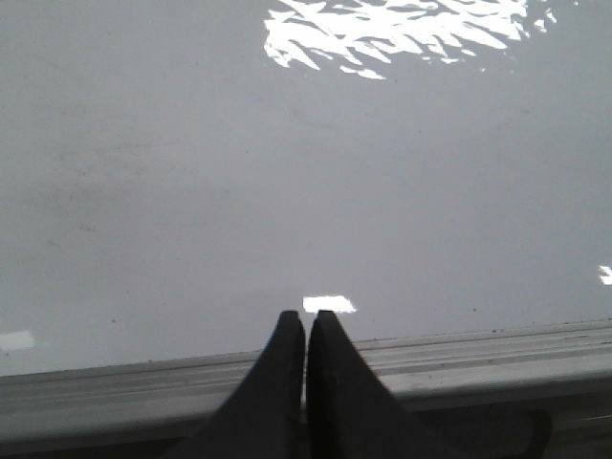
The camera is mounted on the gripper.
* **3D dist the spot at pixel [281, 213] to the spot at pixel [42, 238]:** 3 inches
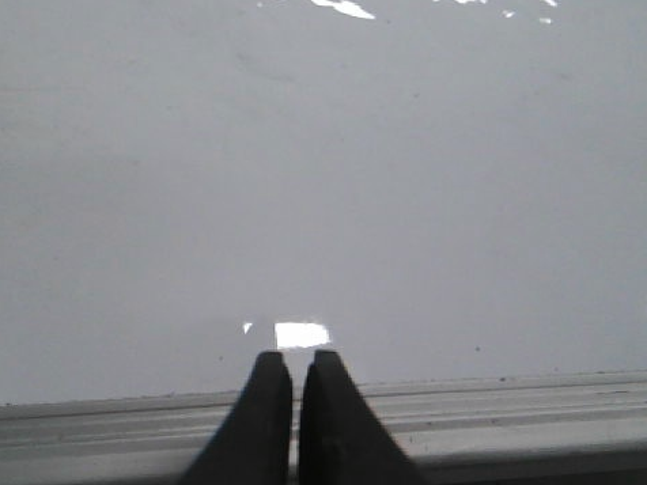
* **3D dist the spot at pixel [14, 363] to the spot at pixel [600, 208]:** 6 inches
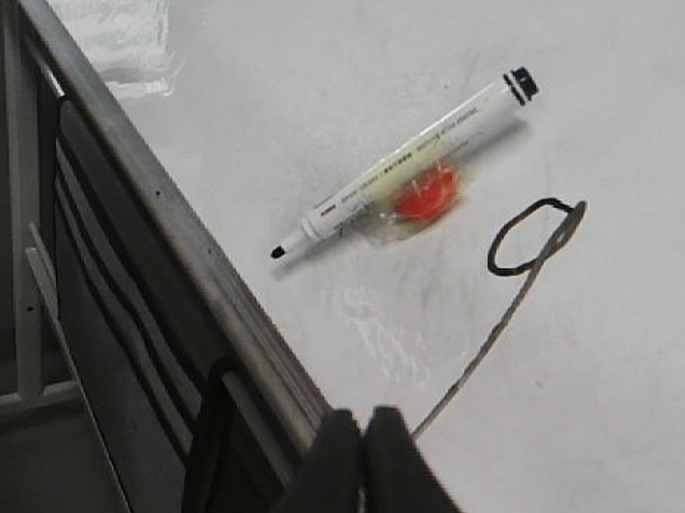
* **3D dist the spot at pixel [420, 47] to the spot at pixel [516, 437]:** 8 inches
